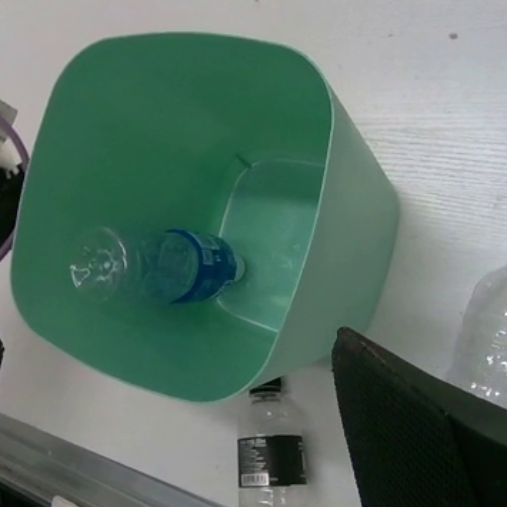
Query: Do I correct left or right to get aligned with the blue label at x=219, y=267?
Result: right
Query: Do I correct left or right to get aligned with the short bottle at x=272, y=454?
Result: right
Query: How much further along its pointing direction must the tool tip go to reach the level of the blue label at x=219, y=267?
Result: 232 millimetres
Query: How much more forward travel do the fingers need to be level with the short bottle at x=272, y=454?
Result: 103 millimetres
